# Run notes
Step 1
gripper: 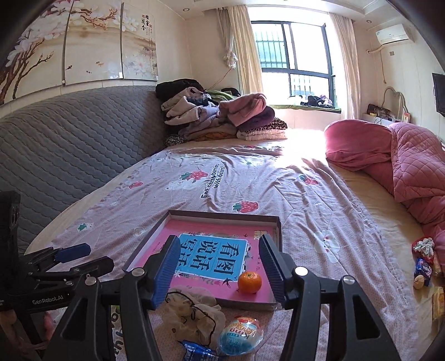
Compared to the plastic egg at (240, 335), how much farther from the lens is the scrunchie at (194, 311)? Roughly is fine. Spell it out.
Forty-eight millimetres

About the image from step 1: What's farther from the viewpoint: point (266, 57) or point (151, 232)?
Point (266, 57)

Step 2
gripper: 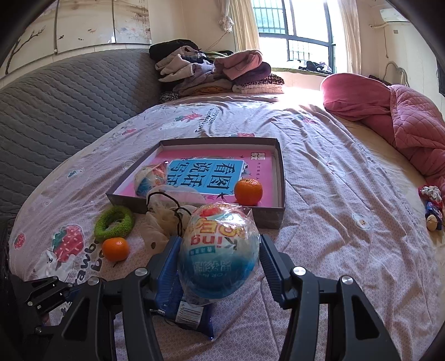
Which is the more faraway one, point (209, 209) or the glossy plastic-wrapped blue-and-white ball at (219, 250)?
Point (209, 209)

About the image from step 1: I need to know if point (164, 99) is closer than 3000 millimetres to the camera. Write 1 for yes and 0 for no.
1

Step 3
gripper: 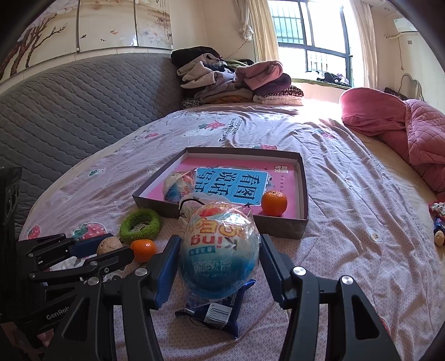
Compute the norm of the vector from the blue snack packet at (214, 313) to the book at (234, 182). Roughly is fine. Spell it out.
Two hundred fifty-two millimetres

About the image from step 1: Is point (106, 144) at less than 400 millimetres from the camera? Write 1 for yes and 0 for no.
0

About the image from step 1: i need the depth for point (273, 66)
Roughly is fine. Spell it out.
Two thousand five hundred twenty-eight millimetres

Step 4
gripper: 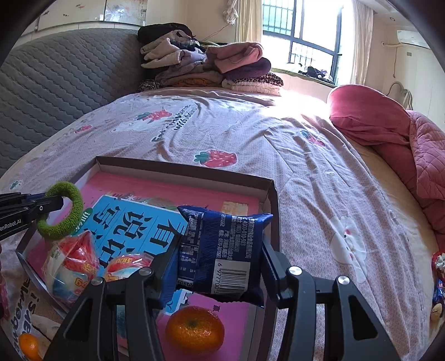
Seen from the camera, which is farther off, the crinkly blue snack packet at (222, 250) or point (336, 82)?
Point (336, 82)

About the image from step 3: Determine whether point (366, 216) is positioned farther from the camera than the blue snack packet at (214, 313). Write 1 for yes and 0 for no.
1

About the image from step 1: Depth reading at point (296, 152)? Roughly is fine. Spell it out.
Seven hundred ninety millimetres

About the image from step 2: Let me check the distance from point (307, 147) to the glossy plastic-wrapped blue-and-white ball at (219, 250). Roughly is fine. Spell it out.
Three hundred eighty-three millimetres

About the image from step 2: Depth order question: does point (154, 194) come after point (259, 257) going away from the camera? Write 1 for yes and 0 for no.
1

